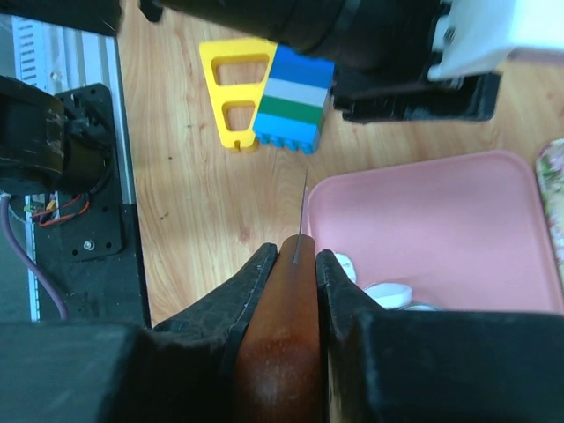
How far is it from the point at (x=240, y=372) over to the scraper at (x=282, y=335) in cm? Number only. 1.2
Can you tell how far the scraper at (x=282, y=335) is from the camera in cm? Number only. 8.2
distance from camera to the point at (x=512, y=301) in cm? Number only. 33.7
